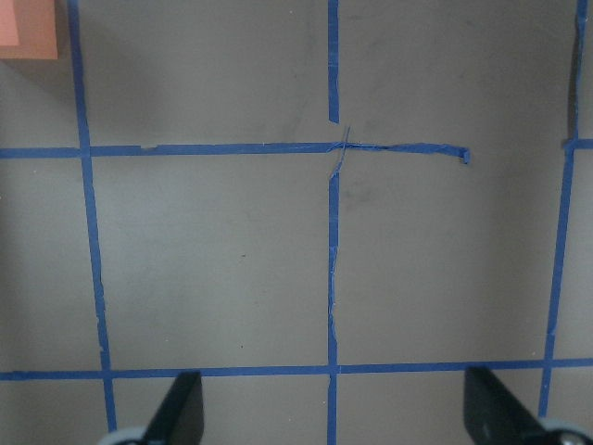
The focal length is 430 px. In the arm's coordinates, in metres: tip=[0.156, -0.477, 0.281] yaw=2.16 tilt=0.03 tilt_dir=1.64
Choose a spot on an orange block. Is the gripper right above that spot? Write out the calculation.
Orange block: pixel (33, 14)
Where the gripper would land: (305, 247)
Gap right in the picture ≈ -0.230 m
Gap up in the picture ≈ 0.217 m
Picture right, in the arm's axes = (cos(yaw), sin(yaw)) = (cos(2.16), sin(2.16)) = (-0.556, 0.831)
Picture up, in the arm's axes = (-sin(yaw), cos(yaw)) = (-0.831, -0.556)
Move = gap right * picture right + gap up * picture up = -0.230 * (-0.556, 0.831) + 0.217 * (-0.831, -0.556) = (-0.052, -0.312) m
Target = tip + move = (0.156, -0.477) + (-0.052, -0.312) = (0.104, -0.789) m
Distance to move = sqrt((-0.052)^2 + (-0.312)^2) = 0.316 m
Lined up (within 0.02 m)? 0.316 >= 0.02, so no
